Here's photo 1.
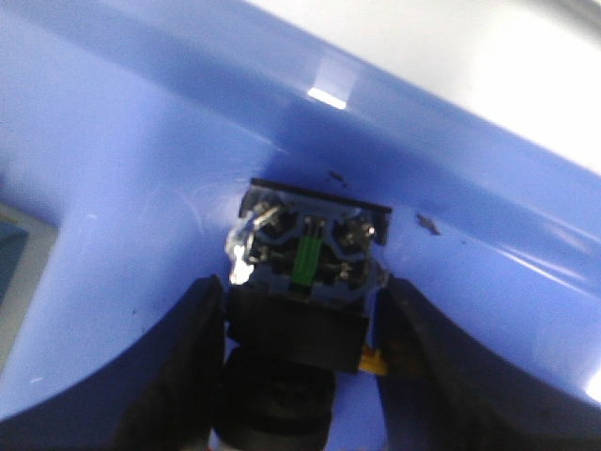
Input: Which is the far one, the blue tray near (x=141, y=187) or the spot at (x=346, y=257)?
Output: blue tray near (x=141, y=187)
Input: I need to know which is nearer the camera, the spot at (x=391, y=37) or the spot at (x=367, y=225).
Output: spot at (x=367, y=225)
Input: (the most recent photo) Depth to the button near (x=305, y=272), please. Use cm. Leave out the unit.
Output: 10.7
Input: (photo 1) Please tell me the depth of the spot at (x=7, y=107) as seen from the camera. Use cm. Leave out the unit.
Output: 13.4
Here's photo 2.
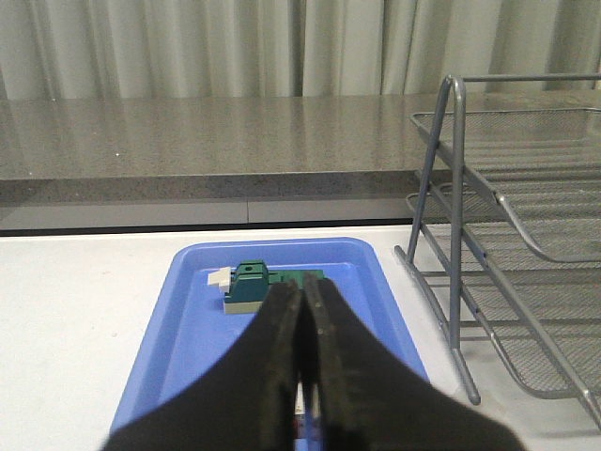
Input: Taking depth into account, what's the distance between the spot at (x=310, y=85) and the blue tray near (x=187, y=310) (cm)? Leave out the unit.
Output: 82.1
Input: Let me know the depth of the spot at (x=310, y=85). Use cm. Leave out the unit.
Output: 121.3
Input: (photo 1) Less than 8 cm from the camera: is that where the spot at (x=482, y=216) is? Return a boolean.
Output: false
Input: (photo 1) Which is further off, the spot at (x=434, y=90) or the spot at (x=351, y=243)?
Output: spot at (x=434, y=90)
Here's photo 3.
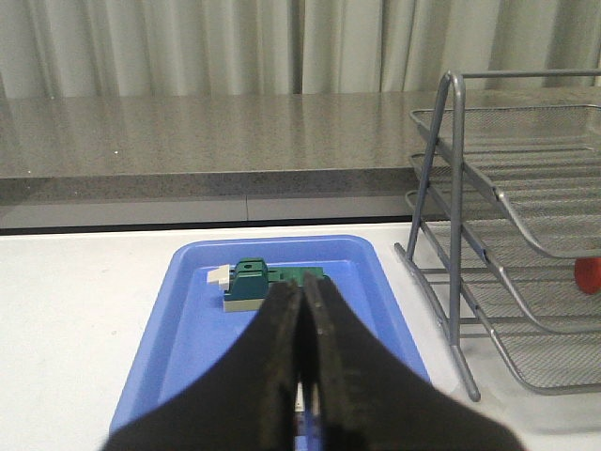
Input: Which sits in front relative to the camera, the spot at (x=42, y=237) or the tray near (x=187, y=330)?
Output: tray near (x=187, y=330)
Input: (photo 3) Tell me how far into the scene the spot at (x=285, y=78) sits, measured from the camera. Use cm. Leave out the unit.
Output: 119.4
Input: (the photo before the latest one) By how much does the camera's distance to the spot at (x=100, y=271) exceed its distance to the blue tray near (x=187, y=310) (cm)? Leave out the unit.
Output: 8.6
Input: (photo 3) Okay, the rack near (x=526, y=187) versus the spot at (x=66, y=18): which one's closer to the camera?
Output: rack near (x=526, y=187)
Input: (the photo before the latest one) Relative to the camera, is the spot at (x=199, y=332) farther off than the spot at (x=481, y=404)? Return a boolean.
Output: true
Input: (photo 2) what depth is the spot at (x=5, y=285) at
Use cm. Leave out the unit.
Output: 59.6
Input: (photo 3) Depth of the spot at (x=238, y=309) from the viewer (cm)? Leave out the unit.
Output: 52.7
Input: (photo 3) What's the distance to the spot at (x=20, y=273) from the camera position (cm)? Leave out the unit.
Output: 61.3
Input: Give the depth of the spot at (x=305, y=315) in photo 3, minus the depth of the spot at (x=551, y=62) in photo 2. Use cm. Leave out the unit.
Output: -110.9
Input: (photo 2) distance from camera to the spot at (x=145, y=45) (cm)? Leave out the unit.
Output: 117.9
